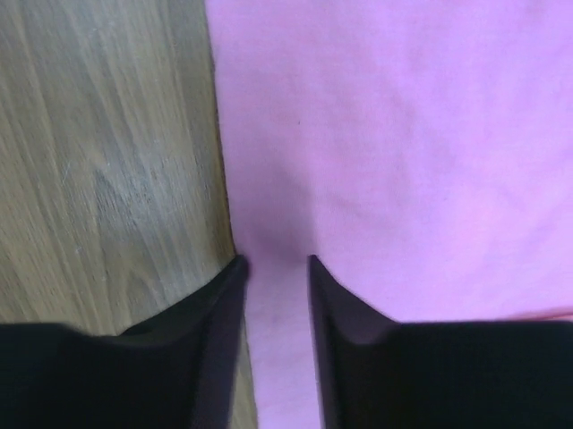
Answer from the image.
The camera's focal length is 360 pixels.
side offset from the jaws to the pink cloth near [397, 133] ... 4.8 cm to the right
lens-to-pink cloth distance ... 13.8 cm
